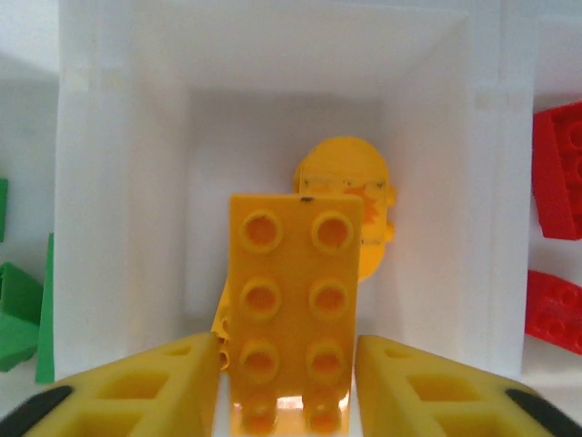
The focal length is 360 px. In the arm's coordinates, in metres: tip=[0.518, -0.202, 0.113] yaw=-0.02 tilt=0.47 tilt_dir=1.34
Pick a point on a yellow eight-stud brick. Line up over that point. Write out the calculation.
Yellow eight-stud brick: pixel (291, 310)
Where the gripper would land: (287, 352)
Gap right in the image ≈ 0.000 m
Gap up in the image ≈ 0.013 m
Image right, in the arm's axes = (cos(yaw), sin(yaw)) = (cos(-0.02), sin(-0.02)) = (1.000, -0.020)
Image up, in the arm's axes = (-sin(yaw), cos(yaw)) = (0.020, 1.000)
Move = gap right * image right + gap up * image up = 0.000 * (1.000, -0.020) + 0.013 * (0.020, 1.000) = (0.000, 0.013) m
New position = tip + move = (0.518, -0.202) + (0.000, 0.013) = (0.518, -0.189) m
Distance to move = sqrt(0.000^2 + 0.013^2) = 0.013 m
Lined up already (within 0.02 m)? 0.013 < 0.02, so yes
